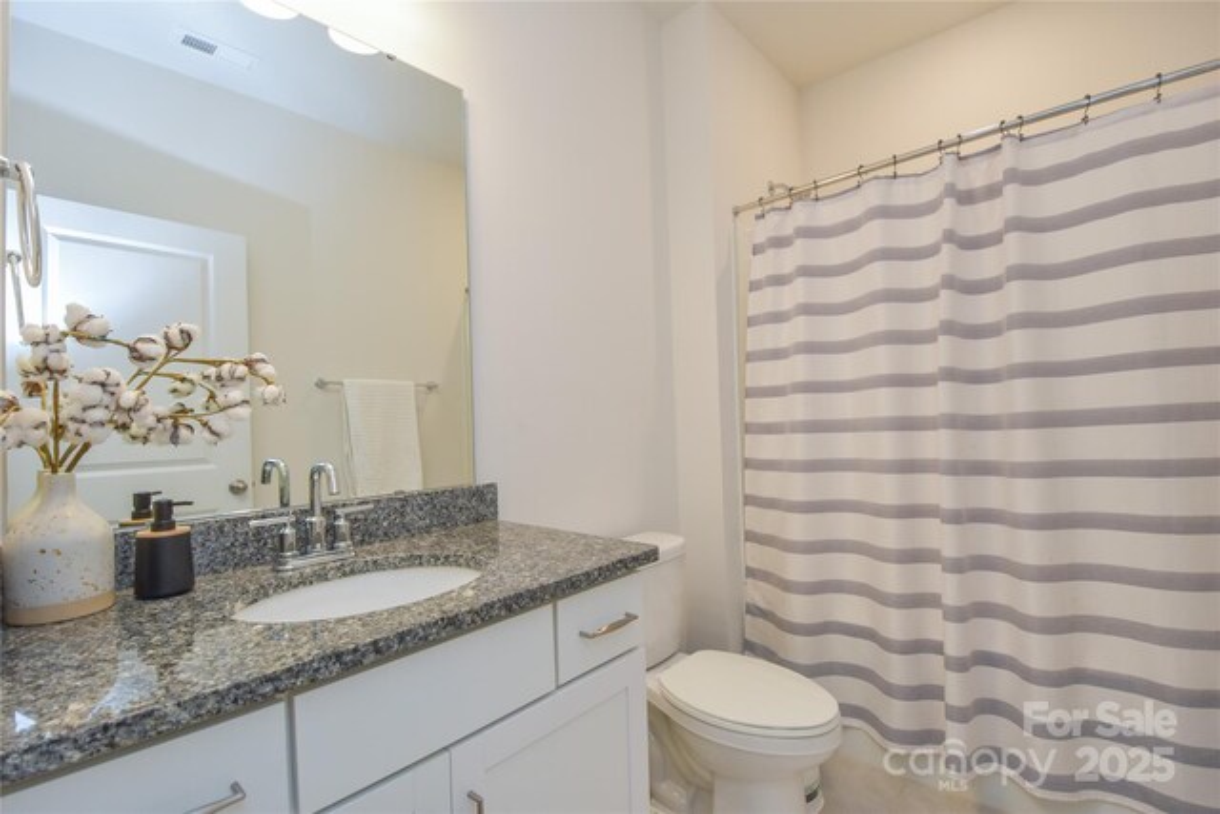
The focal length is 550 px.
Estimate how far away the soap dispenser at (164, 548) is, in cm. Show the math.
Opposite edges: (164, 497), (164, 599)
Real span ≈ 15.7 cm
Span in pixels = 599 - 497 = 102 px
Depth = focal length * real span / span in pixels = 550 * 15.7 / 102 = 84.7 cm
